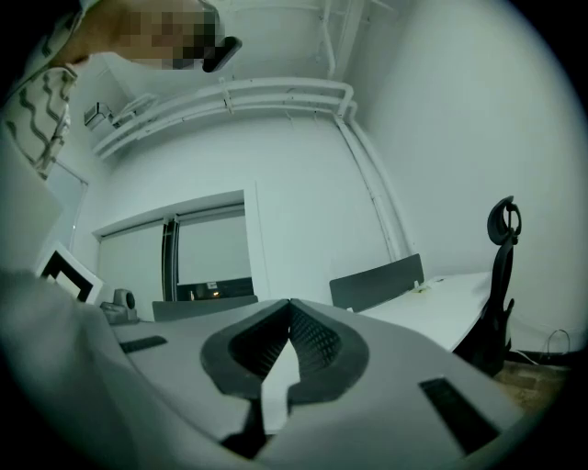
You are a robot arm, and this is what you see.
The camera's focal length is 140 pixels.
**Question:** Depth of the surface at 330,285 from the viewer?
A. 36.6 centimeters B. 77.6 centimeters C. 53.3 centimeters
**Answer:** B.

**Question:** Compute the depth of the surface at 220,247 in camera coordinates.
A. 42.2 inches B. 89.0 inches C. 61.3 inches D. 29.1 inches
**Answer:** A.

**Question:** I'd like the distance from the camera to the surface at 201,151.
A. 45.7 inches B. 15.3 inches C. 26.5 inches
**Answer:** A.

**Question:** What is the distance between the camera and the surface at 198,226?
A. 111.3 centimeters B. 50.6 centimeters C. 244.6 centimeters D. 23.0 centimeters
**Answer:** A.

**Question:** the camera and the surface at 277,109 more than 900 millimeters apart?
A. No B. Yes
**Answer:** B.

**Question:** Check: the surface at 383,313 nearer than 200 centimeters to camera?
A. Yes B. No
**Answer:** A.

